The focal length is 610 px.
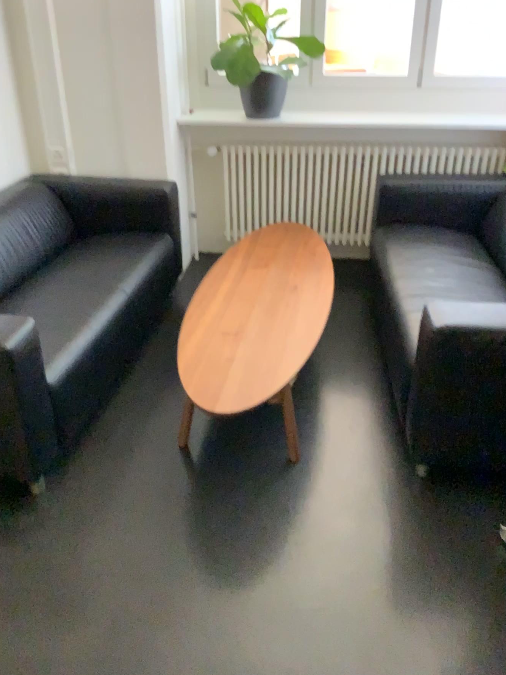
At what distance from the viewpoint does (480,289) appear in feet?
8.46

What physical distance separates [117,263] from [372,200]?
1.51m

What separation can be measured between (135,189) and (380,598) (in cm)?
229

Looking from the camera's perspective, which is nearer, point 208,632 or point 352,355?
point 208,632

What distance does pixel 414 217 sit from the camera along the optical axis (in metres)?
3.26

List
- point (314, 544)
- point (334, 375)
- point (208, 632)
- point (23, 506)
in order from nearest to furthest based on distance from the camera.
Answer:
point (208, 632) < point (314, 544) < point (23, 506) < point (334, 375)

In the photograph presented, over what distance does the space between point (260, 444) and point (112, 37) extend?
7.14ft

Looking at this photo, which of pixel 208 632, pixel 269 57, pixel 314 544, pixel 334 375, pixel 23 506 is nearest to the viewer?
pixel 208 632

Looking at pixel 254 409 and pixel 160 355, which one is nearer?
pixel 254 409

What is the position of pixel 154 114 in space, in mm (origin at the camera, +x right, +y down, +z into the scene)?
(-536, -1213, 3313)

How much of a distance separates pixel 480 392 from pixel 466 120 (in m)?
2.11

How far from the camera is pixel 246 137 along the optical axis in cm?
368

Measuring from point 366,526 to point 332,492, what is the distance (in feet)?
0.59

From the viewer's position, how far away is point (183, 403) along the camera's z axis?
8.05 ft

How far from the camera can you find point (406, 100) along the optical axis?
3.54 metres

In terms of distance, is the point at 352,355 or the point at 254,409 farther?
the point at 352,355

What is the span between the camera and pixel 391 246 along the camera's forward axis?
2960mm

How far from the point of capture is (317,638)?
168cm

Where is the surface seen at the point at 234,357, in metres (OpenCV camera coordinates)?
(-0.06, 0.07, 2.12)

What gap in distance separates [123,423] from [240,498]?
653 mm

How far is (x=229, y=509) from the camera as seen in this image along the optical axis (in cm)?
209

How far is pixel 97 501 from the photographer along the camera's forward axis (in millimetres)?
2135

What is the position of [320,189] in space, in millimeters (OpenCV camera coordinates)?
(412, -901, 3722)
